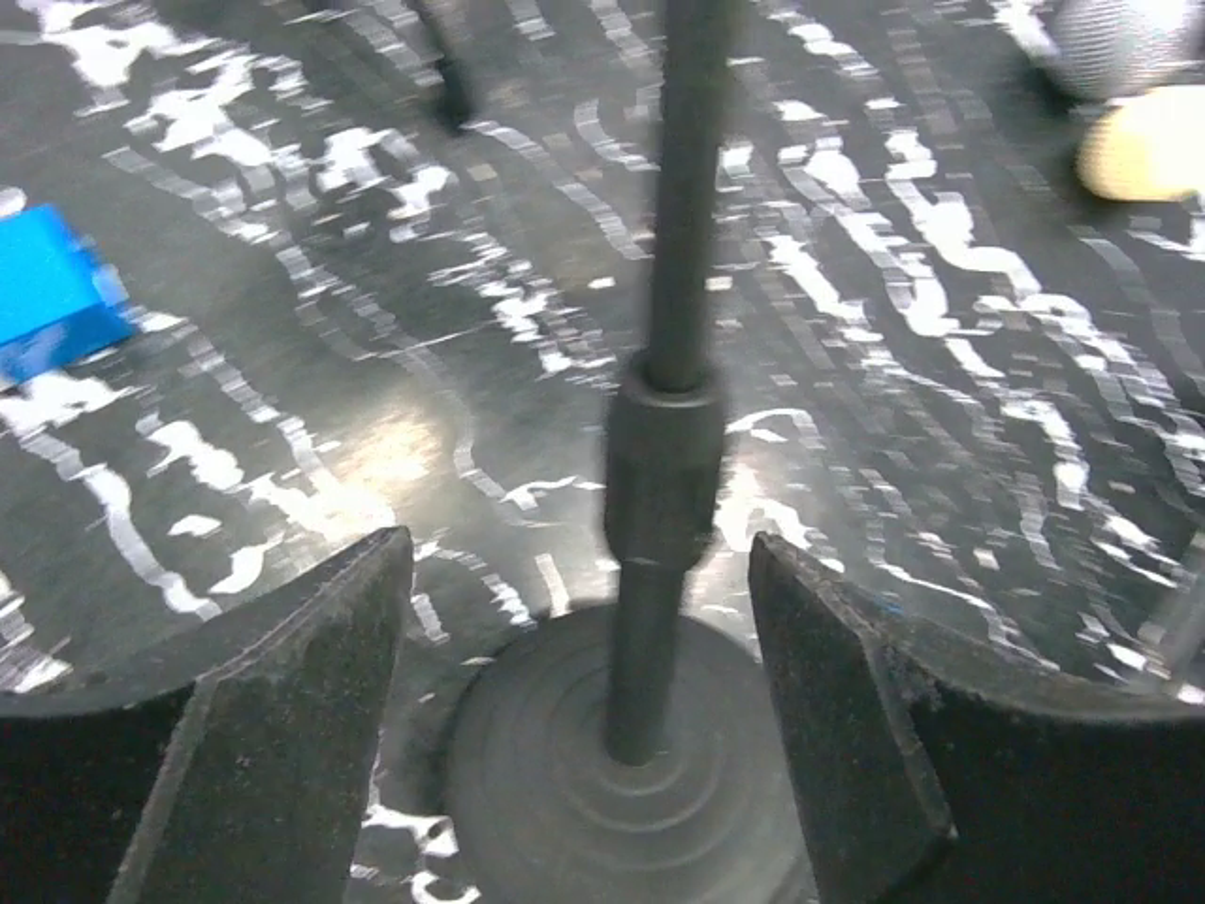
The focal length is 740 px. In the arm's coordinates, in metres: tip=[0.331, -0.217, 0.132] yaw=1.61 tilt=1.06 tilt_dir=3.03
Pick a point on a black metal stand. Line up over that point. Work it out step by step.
Black metal stand: at (663, 452)
Spot straight below the gripper: (496, 560)
Error right in the picture ~ 0.010 m
Error up in the picture ~ 0.016 m
Picture right, in the arm's axes = (cos(yaw), sin(yaw)) = (cos(1.61), sin(1.61)) = (-0.039, 0.999)
Picture up, in the arm's axes = (-sin(yaw), cos(yaw)) = (-0.999, -0.039)
Move = error right * picture right + error up * picture up = 0.010 * (-0.039, 0.999) + 0.016 * (-0.999, -0.039) = (-0.016, 0.009) m
Target = tip + move = (0.331, -0.217) + (-0.016, 0.009) = (0.315, -0.208) m
Length of the move = sqrt((-0.016)**2 + 0.009**2) = 0.018 m
Lined up before the move (within 0.02 m)? 0.018 < 0.02, so yes
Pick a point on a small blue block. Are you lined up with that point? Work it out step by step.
Small blue block: at (48, 283)
Spot straight below the gripper: (496, 560)
Error right in the picture ~ -0.133 m
Error up in the picture ~ 0.075 m
Picture right, in the arm's axes = (cos(yaw), sin(yaw)) = (cos(1.61), sin(1.61)) = (-0.039, 0.999)
Picture up, in the arm's axes = (-sin(yaw), cos(yaw)) = (-0.999, -0.039)
Move = error right * picture right + error up * picture up = -0.133 * (-0.039, 0.999) + 0.075 * (-0.999, -0.039) = (-0.070, -0.136) m
Target = tip + move = (0.331, -0.217) + (-0.070, -0.136) = (0.261, -0.353) m
Length of the move = sqrt((-0.070)**2 + (-0.136)**2) = 0.153 m
Lined up (within 0.02 m)? 0.153 >= 0.02, so no
